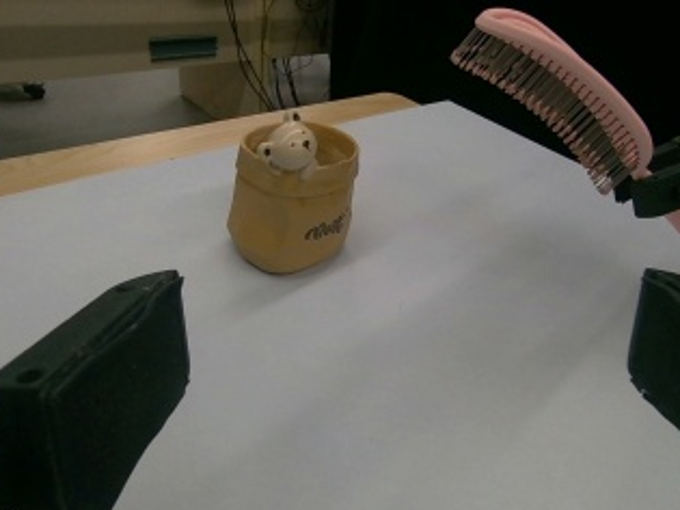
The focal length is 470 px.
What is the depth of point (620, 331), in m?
0.323
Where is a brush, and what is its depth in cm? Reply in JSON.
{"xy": [549, 87], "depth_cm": 23.6}
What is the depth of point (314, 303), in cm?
30.0
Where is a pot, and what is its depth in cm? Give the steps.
Position in the image: (294, 212)
Edge pixels: (237, 183), (350, 201)
Size in the image = sqrt((350 - 237)**2 + (201 - 183)**2) = 114 px
Real size ~ 7.3 cm
Distance from the camera = focal length * real size / size in the image = 470 * 7.3 / 114 = 30.1 cm
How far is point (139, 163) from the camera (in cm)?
43.6
